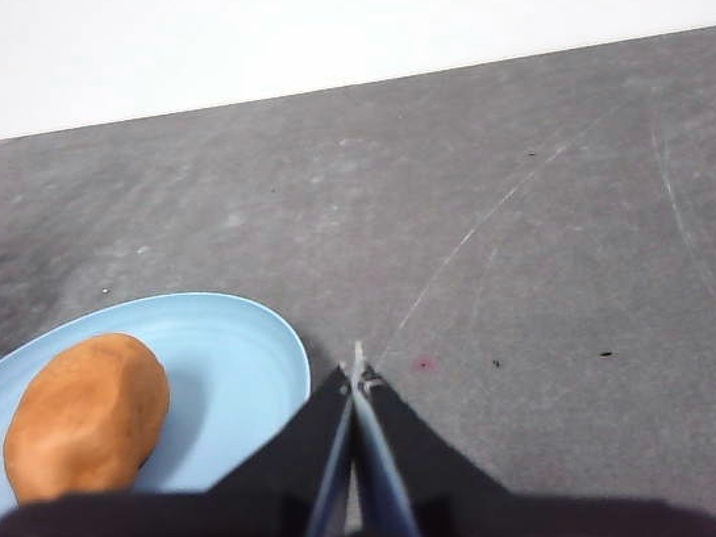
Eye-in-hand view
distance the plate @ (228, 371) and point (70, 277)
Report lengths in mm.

Best guess: 207 mm.

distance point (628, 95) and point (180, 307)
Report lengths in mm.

Best guess: 455 mm.

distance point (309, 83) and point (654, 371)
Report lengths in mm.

Best guess: 603 mm.

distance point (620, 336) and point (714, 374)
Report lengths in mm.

Best guess: 44 mm.

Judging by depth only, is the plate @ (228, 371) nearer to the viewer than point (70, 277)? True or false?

True

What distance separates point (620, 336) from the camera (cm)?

Roughly 30.4 cm from the viewpoint.

